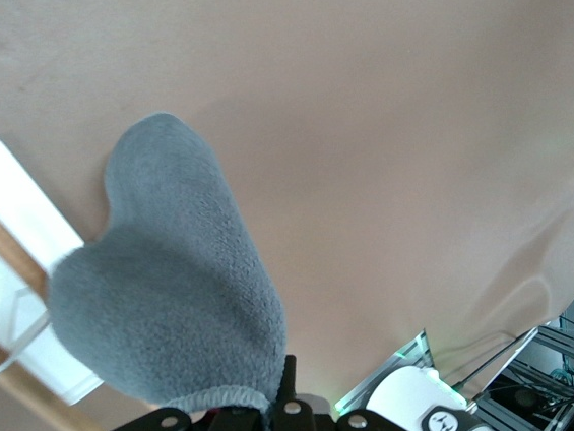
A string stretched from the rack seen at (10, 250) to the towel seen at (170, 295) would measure 16.4 cm.
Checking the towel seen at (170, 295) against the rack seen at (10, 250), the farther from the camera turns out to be the rack.
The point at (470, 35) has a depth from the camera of 57.5 cm.
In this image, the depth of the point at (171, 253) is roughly 18.2 cm.
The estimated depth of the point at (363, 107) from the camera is 50.0 cm.
